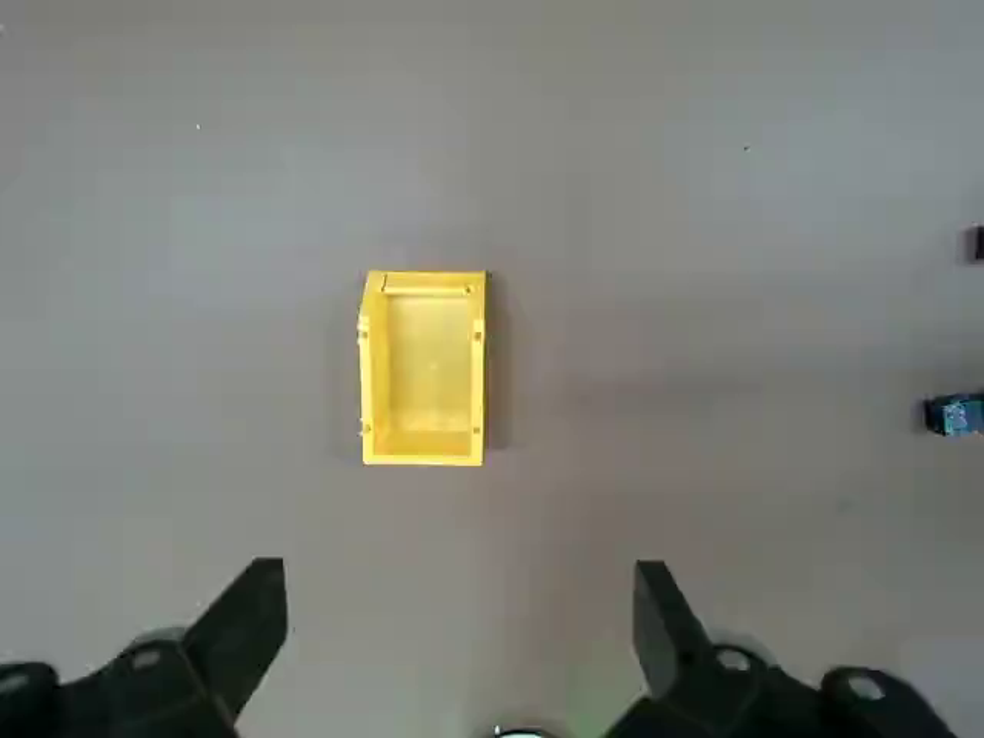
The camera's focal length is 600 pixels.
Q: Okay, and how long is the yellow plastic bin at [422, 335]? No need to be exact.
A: The longest visible dimension of the yellow plastic bin at [422, 335] is 7 inches.
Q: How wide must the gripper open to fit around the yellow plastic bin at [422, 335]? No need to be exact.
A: Measured across, the yellow plastic bin at [422, 335] comes to 5 inches.
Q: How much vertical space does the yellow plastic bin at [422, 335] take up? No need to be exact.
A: The yellow plastic bin at [422, 335] stands 3 inches high.
